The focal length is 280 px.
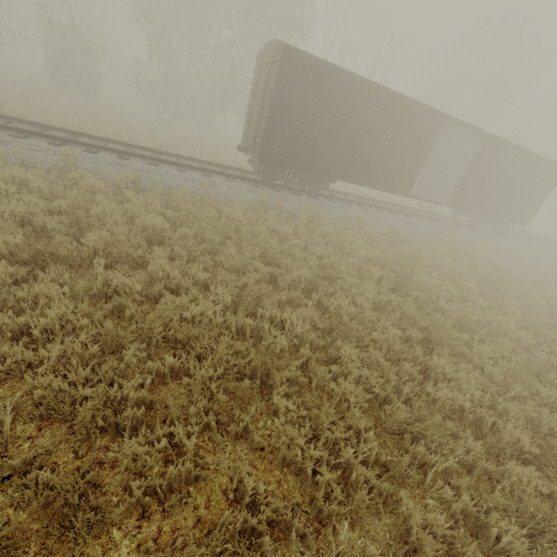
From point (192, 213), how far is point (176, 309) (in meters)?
4.16

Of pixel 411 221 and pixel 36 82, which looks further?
pixel 36 82

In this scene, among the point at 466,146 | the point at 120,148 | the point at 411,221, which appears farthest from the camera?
the point at 466,146

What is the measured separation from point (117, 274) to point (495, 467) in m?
6.55

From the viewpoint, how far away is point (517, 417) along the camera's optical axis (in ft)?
15.2

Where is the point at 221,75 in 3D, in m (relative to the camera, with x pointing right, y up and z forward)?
(-4.22, 15.04, 20.61)

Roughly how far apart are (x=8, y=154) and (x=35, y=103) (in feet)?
40.2

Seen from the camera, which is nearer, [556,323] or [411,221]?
[556,323]

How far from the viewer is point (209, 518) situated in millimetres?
2771

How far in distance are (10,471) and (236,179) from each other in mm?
11290

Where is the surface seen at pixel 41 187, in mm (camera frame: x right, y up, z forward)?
(-6184, 2371, 7262)

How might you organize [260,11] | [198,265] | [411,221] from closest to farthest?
1. [198,265]
2. [411,221]
3. [260,11]

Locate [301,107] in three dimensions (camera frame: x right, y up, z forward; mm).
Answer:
(845, 6265, 10203)

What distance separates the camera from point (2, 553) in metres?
2.24

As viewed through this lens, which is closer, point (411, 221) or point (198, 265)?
point (198, 265)

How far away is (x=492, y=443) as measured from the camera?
14.2 feet

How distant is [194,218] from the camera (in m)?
8.26

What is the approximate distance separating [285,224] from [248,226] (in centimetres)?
170

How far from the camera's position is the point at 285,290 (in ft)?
21.3

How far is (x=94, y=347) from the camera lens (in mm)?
3479

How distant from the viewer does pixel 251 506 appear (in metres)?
2.94

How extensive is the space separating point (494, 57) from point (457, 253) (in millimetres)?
26790

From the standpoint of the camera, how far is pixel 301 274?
6.81 m
